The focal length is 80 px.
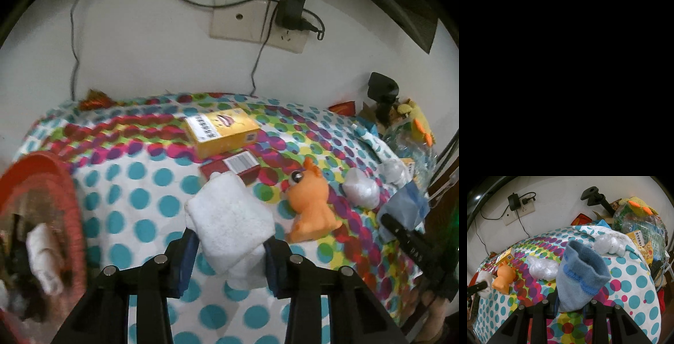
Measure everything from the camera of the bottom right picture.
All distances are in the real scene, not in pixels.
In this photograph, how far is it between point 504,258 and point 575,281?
291 mm

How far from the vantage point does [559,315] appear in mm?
107

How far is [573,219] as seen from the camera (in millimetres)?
308

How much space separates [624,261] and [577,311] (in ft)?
0.460

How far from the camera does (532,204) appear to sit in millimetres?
226

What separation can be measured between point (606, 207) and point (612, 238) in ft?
0.618

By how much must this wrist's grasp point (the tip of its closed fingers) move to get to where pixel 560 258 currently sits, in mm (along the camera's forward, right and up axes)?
(63, -22, 52)

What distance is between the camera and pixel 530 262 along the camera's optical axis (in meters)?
0.149

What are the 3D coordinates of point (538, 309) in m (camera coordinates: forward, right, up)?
(0.065, -0.030, -0.044)

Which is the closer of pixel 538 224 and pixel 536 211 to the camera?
pixel 536 211

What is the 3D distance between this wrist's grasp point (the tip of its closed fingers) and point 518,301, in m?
0.119

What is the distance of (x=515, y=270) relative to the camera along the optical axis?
0.611 ft

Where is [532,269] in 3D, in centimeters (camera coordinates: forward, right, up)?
(13.8, -6.9, -0.8)

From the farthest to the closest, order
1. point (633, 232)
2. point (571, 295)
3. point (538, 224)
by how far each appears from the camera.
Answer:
point (538, 224), point (633, 232), point (571, 295)

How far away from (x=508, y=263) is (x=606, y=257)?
323 millimetres

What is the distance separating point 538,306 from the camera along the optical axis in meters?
0.070

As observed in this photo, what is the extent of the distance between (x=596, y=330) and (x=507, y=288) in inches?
7.62

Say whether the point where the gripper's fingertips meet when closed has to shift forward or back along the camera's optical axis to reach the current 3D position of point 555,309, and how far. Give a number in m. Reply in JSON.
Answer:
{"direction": "back", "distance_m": 0.057}

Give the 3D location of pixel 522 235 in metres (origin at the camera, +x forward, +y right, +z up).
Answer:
(0.324, -0.229, 0.144)

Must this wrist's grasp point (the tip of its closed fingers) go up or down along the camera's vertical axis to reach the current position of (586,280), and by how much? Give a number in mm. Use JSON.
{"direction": "up", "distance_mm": 25}

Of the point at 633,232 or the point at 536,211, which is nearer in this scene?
the point at 633,232

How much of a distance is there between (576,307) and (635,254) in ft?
0.543

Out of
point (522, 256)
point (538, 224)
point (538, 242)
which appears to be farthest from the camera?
point (538, 224)

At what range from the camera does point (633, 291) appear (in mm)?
101

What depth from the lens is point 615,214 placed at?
21.3 centimetres

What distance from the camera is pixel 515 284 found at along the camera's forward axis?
165 mm

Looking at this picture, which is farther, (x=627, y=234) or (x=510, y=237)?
(x=510, y=237)
